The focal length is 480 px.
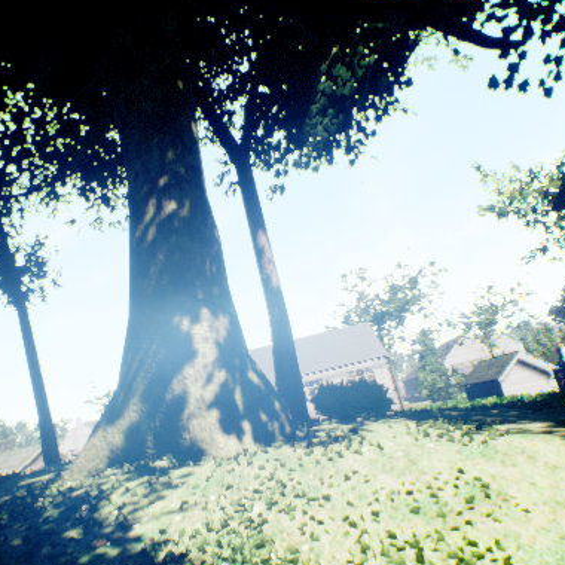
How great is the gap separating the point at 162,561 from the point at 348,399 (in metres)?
10.0

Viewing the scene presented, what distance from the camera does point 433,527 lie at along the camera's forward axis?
5.07 m

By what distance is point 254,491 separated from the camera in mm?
6335

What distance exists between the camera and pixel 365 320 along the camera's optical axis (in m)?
69.5

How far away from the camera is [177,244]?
366 inches

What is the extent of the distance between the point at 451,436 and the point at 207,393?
13.4 ft

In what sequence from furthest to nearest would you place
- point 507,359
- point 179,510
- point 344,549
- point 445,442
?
point 507,359 → point 445,442 → point 179,510 → point 344,549

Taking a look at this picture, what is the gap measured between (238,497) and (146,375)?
3.52m

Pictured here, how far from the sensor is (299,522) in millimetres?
5343

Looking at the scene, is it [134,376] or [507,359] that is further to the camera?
[507,359]

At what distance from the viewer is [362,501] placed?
577 centimetres

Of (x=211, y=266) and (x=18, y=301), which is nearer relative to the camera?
(x=211, y=266)

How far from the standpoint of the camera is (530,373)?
51888 millimetres

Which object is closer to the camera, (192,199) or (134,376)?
(134,376)

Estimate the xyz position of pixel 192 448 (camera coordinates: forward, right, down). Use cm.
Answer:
(812, -163, 297)

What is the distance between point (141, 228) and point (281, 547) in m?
6.64

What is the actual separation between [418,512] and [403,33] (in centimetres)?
1413

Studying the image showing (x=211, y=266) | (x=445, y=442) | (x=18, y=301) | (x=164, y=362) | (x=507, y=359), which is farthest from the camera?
(x=507, y=359)

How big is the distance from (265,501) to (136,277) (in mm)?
5299

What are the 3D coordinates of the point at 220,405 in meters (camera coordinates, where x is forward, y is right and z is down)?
(8.52, -1.17, 2.28)

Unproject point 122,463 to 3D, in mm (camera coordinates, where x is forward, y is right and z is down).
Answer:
(8626, -3107, 3502)

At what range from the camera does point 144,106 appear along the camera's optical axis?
33.1ft

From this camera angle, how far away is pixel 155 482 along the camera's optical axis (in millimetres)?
7163
